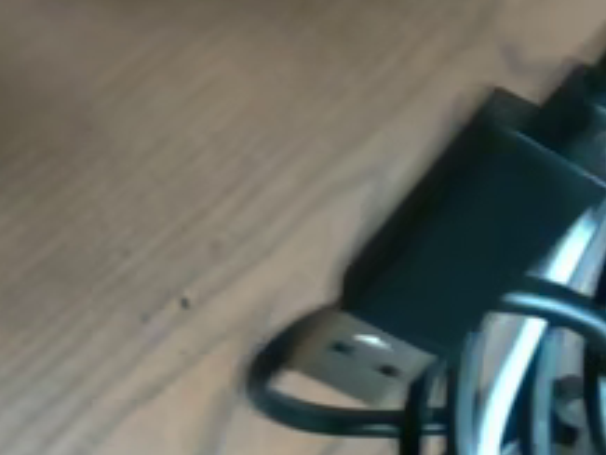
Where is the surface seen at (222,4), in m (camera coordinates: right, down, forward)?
(-0.031, -0.084, 0.348)

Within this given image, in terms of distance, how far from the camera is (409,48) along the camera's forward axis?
0.420 meters

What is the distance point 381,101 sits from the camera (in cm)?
40.1

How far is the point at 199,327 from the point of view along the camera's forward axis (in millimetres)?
317

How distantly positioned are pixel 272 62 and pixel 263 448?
149 mm

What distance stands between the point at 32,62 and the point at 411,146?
18.2 centimetres

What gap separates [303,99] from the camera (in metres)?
0.369

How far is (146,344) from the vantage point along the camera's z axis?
301 millimetres

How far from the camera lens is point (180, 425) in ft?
0.999

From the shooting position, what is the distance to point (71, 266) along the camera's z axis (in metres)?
0.288

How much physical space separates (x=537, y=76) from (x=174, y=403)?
0.286 metres

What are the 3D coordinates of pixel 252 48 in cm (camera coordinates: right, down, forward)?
(-2.0, -6.9, 35.6)

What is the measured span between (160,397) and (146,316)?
2.8 centimetres

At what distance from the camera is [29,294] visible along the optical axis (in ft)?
0.906

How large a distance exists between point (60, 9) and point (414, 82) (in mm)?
177

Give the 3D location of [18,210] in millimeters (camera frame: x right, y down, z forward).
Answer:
(-88, -5, 278)

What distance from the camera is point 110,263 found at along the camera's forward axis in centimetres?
29.7

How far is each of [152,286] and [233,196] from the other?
50 millimetres
